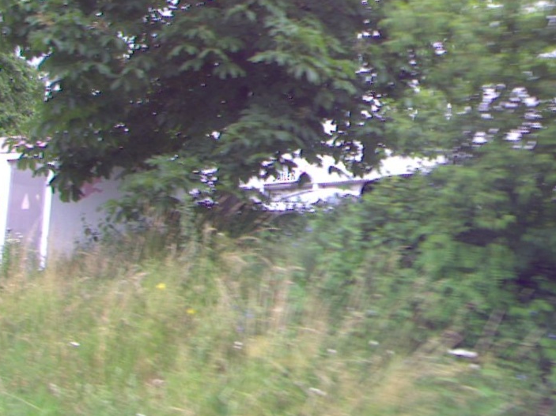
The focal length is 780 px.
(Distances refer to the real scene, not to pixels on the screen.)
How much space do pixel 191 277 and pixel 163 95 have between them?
14.2 feet

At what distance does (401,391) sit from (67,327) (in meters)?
3.92

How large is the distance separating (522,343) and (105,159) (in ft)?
23.9

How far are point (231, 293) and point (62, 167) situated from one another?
15.2 feet

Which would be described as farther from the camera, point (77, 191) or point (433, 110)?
point (77, 191)

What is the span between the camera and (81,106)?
9221mm

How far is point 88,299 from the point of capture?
28.1 ft

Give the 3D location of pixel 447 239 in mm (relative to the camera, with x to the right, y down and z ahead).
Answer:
(1282, 222, 5807)

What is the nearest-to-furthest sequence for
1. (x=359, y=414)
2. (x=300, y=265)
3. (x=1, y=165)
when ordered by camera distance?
(x=359, y=414) → (x=300, y=265) → (x=1, y=165)

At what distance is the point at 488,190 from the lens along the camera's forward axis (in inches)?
210

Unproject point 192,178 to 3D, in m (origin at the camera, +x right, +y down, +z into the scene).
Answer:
(-0.86, -0.29, 8.71)

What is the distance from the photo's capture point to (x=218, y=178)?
911 cm

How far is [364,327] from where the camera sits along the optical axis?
601cm

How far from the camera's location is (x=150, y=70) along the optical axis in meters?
9.52

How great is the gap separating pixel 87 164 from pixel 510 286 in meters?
7.00

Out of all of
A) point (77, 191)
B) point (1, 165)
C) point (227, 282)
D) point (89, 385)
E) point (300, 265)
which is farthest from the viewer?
point (1, 165)

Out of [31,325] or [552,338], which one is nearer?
[552,338]

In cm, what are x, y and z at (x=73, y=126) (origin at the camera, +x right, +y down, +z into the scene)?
(-229, -87, 984)

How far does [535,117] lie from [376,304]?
6.13 feet

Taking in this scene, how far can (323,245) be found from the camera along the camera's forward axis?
7387mm

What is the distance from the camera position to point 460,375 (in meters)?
5.22

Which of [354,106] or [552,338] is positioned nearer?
[552,338]

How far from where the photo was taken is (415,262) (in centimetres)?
643
